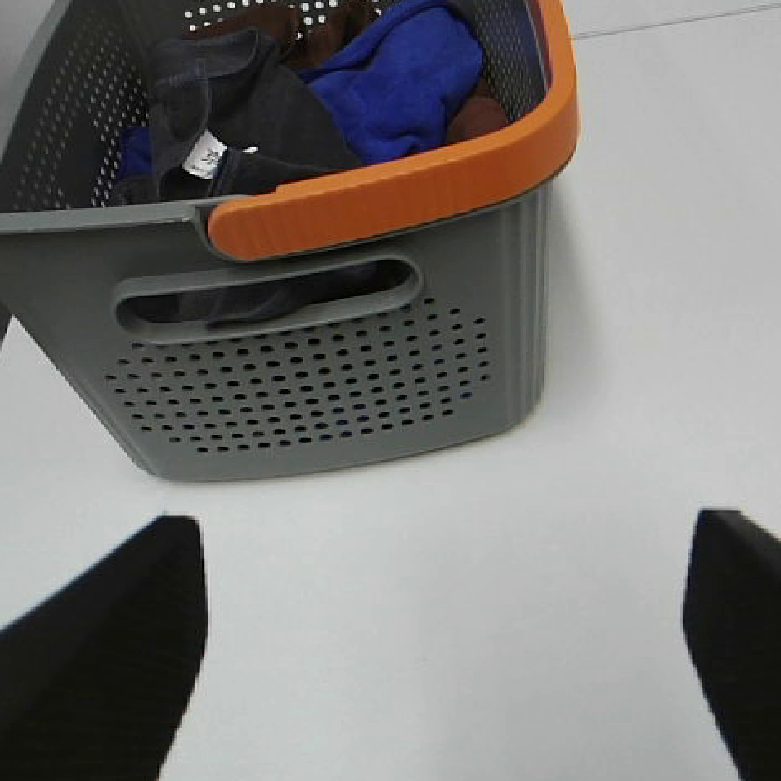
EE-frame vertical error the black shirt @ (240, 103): 0.038 m up
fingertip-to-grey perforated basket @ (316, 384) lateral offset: 0.055 m to the left
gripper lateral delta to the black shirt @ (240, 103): 0.119 m to the left
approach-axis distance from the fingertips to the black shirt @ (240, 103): 0.429 m
